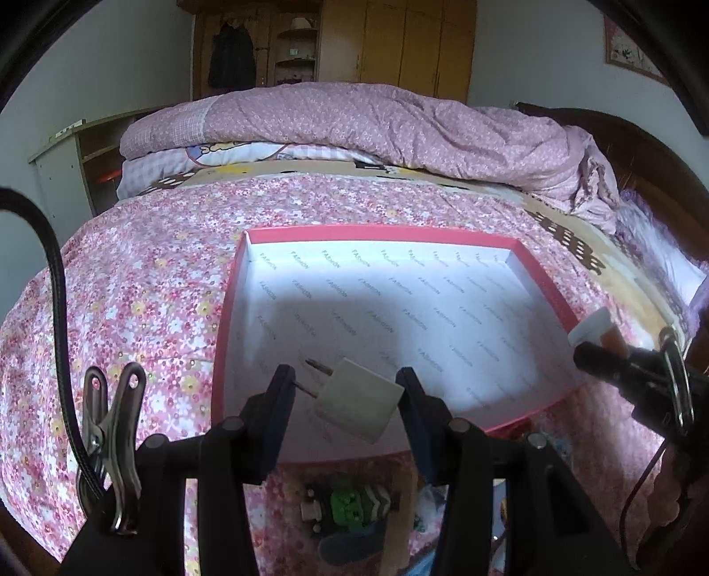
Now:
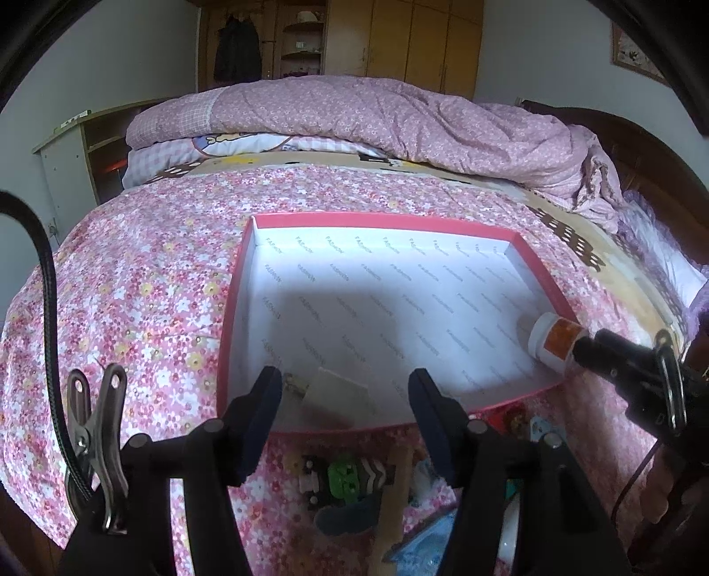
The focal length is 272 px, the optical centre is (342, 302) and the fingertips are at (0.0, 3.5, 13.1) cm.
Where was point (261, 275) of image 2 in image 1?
[255, 293]
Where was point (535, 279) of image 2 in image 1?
[538, 287]
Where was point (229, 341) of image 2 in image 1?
[224, 362]
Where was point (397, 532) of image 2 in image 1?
[403, 557]
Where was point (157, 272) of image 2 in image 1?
[149, 290]
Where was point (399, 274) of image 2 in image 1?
[398, 288]
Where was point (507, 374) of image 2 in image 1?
[513, 389]
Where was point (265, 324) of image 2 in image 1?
[260, 344]
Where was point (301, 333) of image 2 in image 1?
[299, 353]
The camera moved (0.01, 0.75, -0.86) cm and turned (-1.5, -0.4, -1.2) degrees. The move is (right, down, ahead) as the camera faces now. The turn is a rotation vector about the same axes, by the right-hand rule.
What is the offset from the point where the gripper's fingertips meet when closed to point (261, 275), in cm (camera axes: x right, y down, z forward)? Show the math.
Match in image 1: (255, 293)
Lens distortion: small
Corrected for the turn = (255, 293) rotated by (1.5, 0.4, 1.2) degrees = (257, 284)
Disparity in y = 284 - 275 = 9 px, too small to triangulate
Estimated depth ≈ 21.0 cm
Right of the camera ≈ -6.5 cm
Down from the camera ≈ -2.2 cm
Offset = (right, down, depth) - fingertips = (-6.5, -2.2, 21.0) - (0.0, 3.5, 13.1) = (-6.5, -5.7, 7.9) cm
Would closing now pinch that exact spot? no
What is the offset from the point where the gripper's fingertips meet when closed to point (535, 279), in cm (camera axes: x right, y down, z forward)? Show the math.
Match in image 1: (538, 287)
Lens distortion: too large to triangulate
Estimated depth ≈ 23.2 cm
Right of the camera ≈ 20.3 cm
Down from the camera ≈ -2.5 cm
Offset = (right, down, depth) - fingertips = (20.3, -2.5, 23.2) - (0.0, 3.5, 13.1) = (20.3, -6.0, 10.1) cm
Would closing now pinch that exact spot? no
